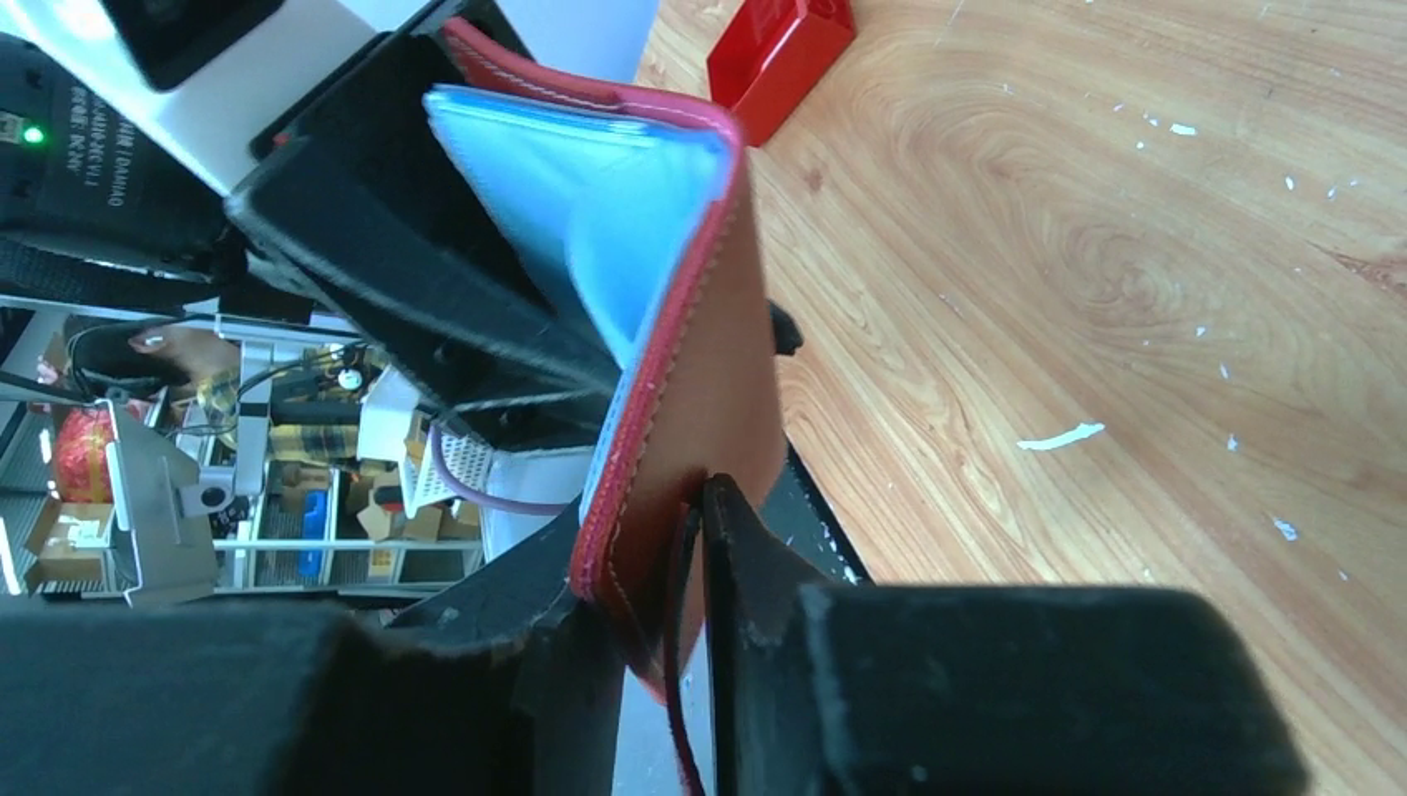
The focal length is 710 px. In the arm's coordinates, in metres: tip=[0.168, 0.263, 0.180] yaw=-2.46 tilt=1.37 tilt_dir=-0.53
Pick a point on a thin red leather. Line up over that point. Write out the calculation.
Thin red leather: at (701, 418)
Where the gripper would land: (1127, 517)
Gap right in the picture: about 0.025 m, ignoring height (the point only appears left of the landing spot because of the viewpoint)
Gap up in the picture: about 0.007 m
Picture right, in the arm's axes = (cos(yaw), sin(yaw)) = (cos(-2.46), sin(-2.46)) = (-0.777, -0.630)
Picture up, in the arm's axes = (-sin(yaw), cos(yaw)) = (0.630, -0.777)
Move = gap right * picture right + gap up * picture up = 0.025 * (-0.777, -0.630) + 0.007 * (0.630, -0.777) = (-0.015, -0.021) m
Target = tip + move = (0.168, 0.263) + (-0.015, -0.021) = (0.153, 0.242) m
Distance to move = sqrt((-0.015)^2 + (-0.021)^2) = 0.026 m
Already lined up (within 0.02 m)? 0.026 >= 0.02, so no
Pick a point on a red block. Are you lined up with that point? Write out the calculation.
Red block: at (788, 37)
Where the gripper would land: (1127, 517)
Gap right in the picture: about -0.112 m
Gap up in the picture: about 0.261 m
Picture right, in the arm's axes = (cos(yaw), sin(yaw)) = (cos(-2.46), sin(-2.46)) = (-0.777, -0.630)
Picture up, in the arm's axes = (-sin(yaw), cos(yaw)) = (0.630, -0.777)
Move = gap right * picture right + gap up * picture up = -0.112 * (-0.777, -0.630) + 0.261 * (0.630, -0.777) = (0.251, -0.132) m
Target = tip + move = (0.168, 0.263) + (0.251, -0.132) = (0.419, 0.131) m
Distance to move = sqrt(0.251^2 + (-0.132)^2) = 0.284 m
Lined up (within 0.02 m)? 0.284 >= 0.02, so no
